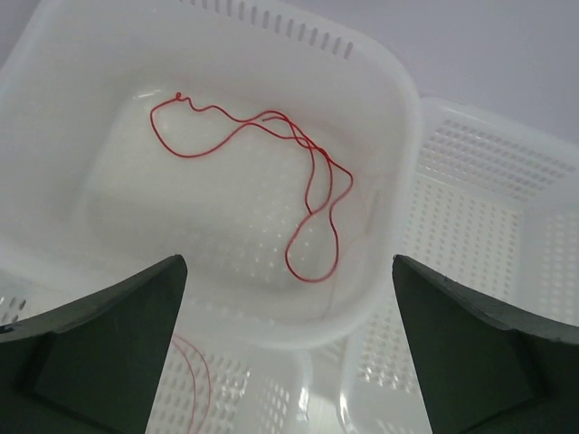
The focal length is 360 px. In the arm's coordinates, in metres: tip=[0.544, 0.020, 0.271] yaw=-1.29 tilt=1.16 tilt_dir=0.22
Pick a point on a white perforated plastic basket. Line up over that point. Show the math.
White perforated plastic basket: at (493, 219)
Where the gripper would land: (261, 299)
Error right in the image: about 0.301 m
Error up in the image: about 0.103 m
Image right, in the arm's axes = (cos(yaw), sin(yaw)) = (cos(-1.29), sin(-1.29)) = (0.277, -0.961)
Image up, in the arm's axes = (-sin(yaw), cos(yaw)) = (0.961, 0.277)
Move = error right * image right + error up * image up = 0.301 * (0.277, -0.961) + 0.103 * (0.961, 0.277) = (0.182, -0.261) m
Goal = tip + move = (0.544, 0.020) + (0.182, -0.261) = (0.726, -0.241) m
Length of the move = sqrt(0.182^2 + (-0.261)^2) = 0.318 m
Lined up before the move (within 0.02 m)? 0.318 >= 0.02, so no
